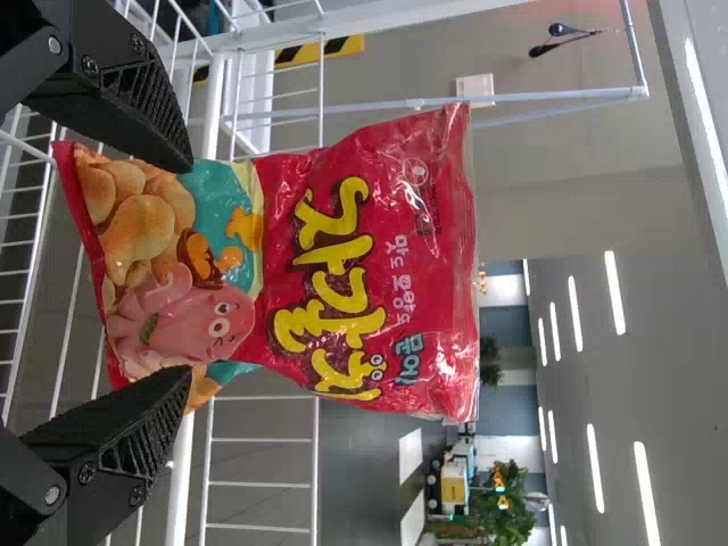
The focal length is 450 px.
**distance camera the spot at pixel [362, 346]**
Somewhere near 222 mm.

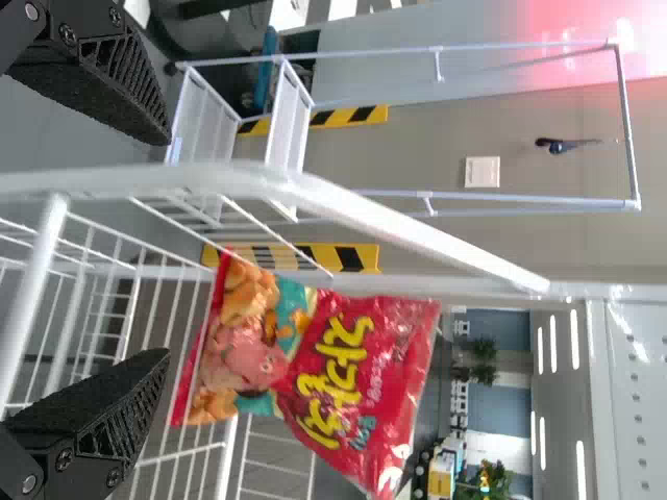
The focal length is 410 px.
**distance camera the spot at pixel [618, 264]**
Somewhere near 1247 mm.

